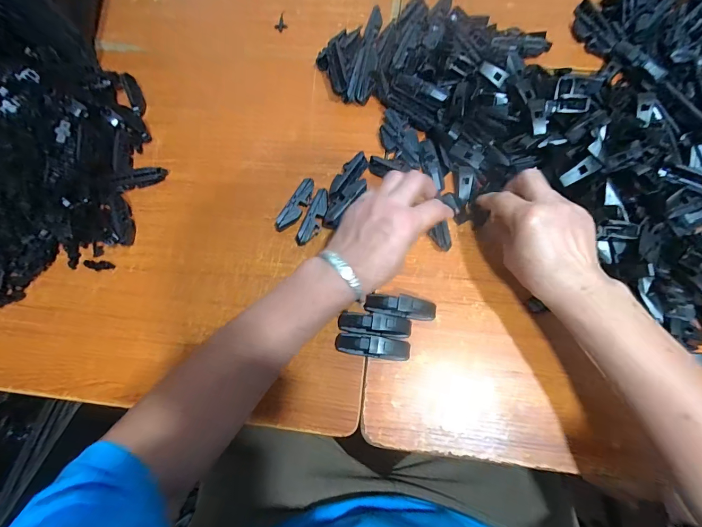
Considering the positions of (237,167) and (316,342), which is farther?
(237,167)

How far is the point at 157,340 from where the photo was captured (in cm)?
39.4

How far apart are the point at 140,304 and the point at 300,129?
0.986 feet

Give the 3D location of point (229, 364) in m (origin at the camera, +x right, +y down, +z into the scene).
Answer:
(-0.097, 0.081, 0.282)

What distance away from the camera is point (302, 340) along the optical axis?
0.311 metres

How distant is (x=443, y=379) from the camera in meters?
0.360

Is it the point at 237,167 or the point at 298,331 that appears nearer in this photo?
the point at 298,331

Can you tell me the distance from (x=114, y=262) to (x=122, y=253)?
0.56 inches

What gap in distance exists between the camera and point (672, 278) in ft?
1.258

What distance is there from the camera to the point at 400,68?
0.466 meters

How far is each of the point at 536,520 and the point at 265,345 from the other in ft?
1.158

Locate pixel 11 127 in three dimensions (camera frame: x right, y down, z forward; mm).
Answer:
(-401, -160, 414)

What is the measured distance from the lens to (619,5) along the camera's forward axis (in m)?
0.515

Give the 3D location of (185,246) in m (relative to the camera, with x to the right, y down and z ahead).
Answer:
(-0.198, -0.021, 0.421)

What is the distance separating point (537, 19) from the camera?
52.9 cm

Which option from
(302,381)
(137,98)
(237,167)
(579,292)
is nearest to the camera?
(579,292)

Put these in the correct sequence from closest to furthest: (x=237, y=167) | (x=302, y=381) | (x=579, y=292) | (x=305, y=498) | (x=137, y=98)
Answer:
(x=579, y=292) < (x=302, y=381) < (x=305, y=498) < (x=237, y=167) < (x=137, y=98)

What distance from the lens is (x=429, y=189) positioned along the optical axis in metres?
0.362

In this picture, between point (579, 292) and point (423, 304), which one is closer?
point (579, 292)

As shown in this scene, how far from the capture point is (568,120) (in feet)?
1.279

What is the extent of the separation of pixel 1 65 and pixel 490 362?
69.6 cm

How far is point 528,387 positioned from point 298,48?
55.7 centimetres

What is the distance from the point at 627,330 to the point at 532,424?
0.131m
